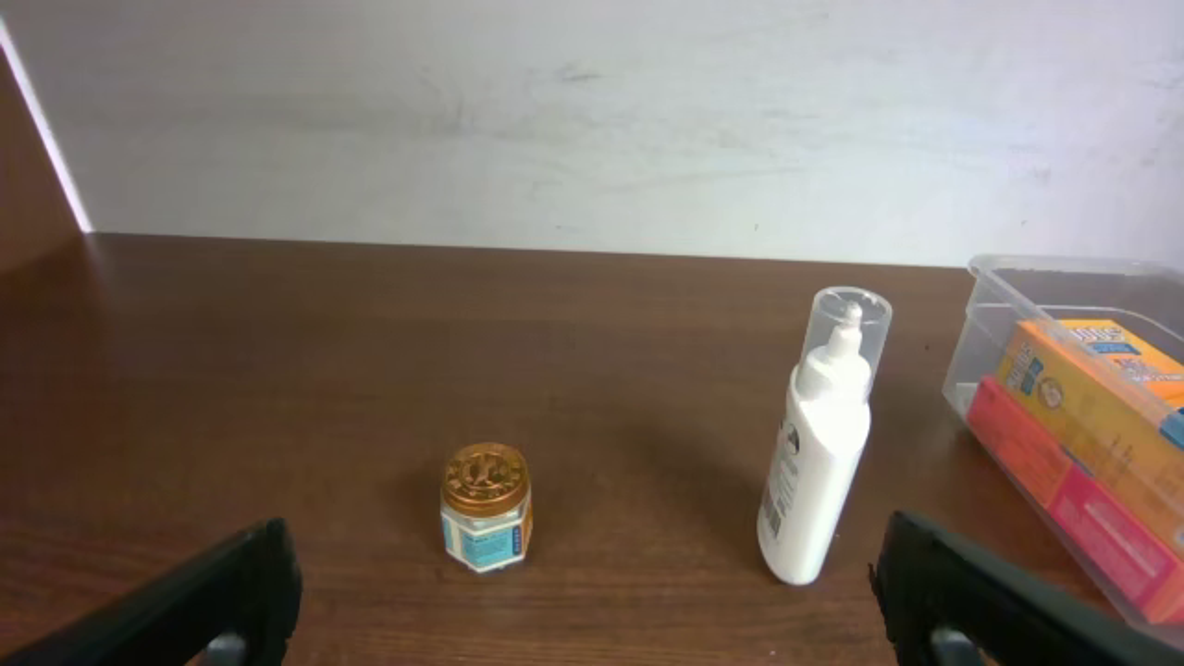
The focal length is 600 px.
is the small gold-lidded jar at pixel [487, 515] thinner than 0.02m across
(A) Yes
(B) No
(B)

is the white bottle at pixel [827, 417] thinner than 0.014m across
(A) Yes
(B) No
(B)

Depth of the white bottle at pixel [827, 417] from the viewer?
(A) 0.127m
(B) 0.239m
(B)

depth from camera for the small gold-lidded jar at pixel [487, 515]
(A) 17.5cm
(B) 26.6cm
(B)

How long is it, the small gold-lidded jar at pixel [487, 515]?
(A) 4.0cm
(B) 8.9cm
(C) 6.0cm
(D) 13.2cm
(C)

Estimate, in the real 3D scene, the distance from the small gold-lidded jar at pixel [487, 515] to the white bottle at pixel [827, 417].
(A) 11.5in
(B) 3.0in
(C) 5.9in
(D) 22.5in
(C)

